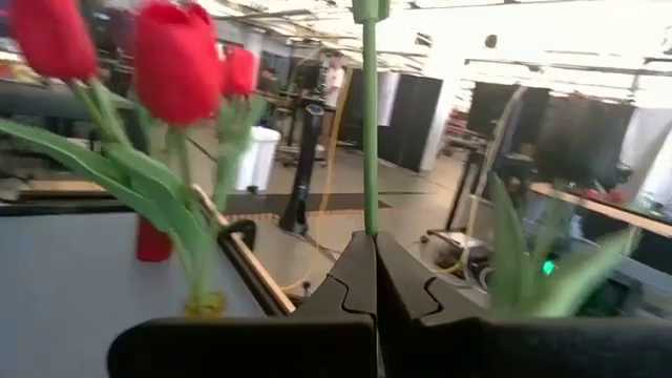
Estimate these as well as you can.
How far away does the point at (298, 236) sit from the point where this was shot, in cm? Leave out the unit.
272.6
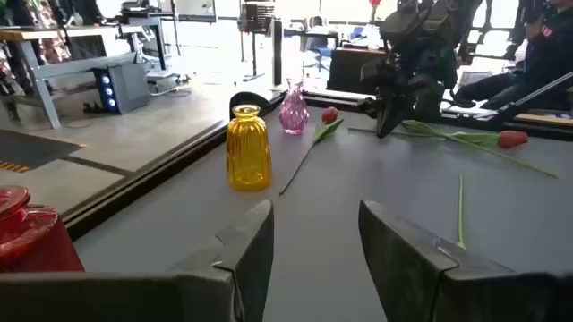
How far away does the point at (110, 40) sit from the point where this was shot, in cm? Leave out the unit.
321.4
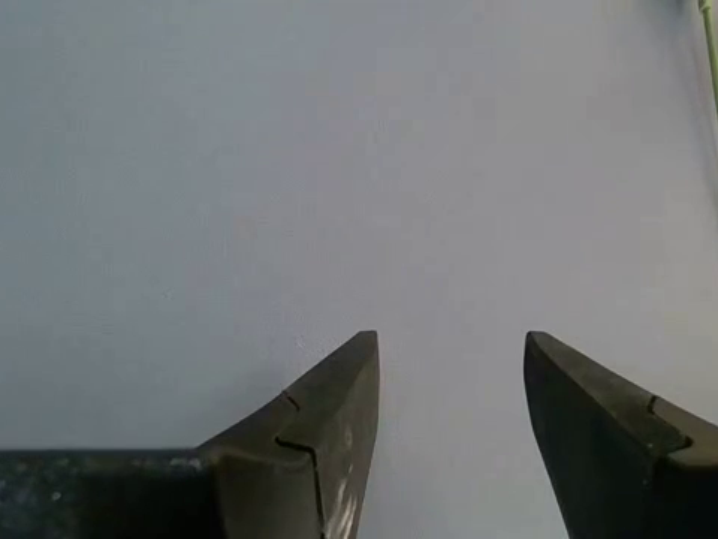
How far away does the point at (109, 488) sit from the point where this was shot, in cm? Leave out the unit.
3.8
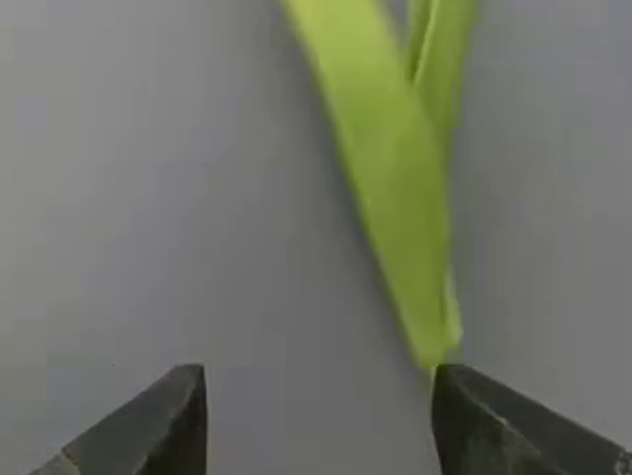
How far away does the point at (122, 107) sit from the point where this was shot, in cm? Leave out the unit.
12.6
